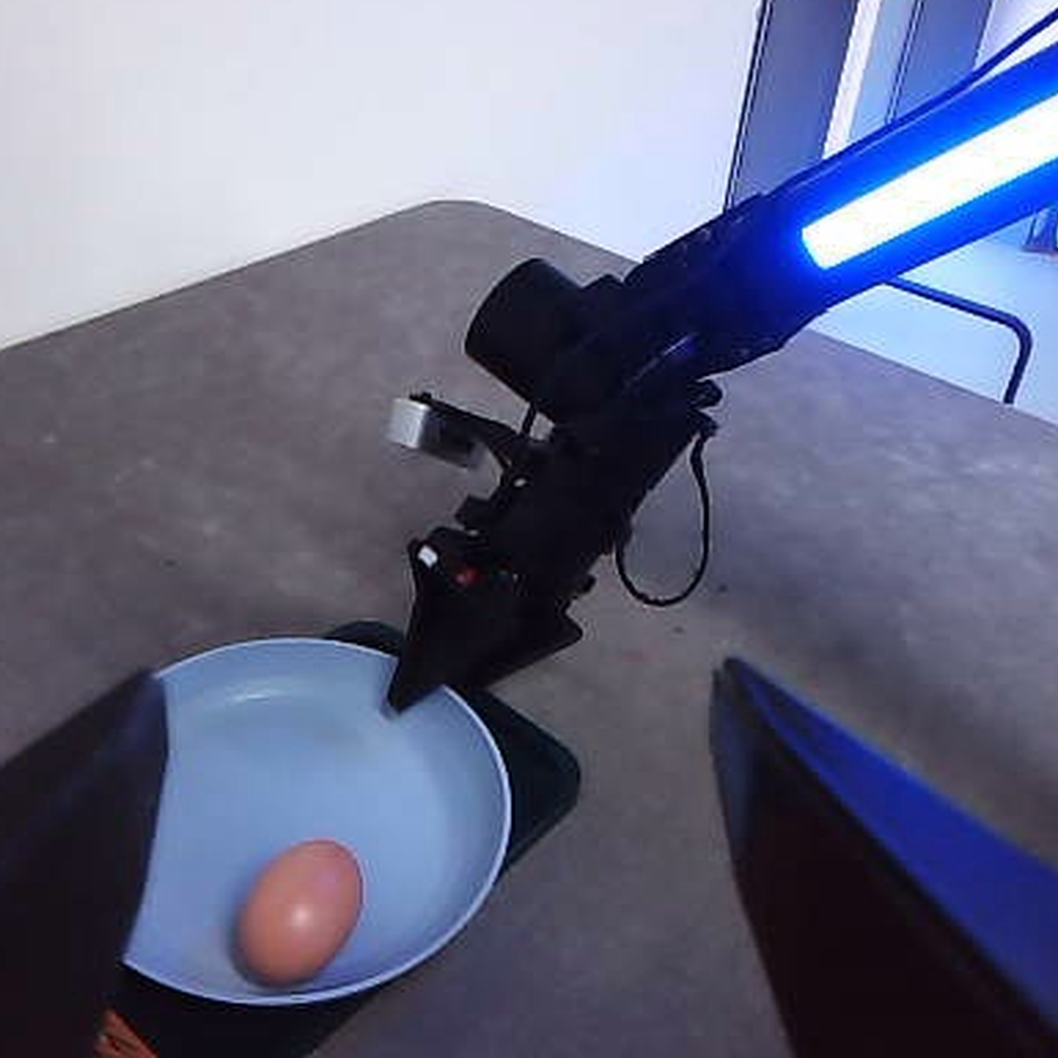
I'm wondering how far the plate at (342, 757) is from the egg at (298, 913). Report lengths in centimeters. About 11.5 centimeters, straight-line.
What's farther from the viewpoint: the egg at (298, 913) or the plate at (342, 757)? The plate is deeper.
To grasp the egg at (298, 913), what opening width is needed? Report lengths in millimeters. Just about 44 millimeters.
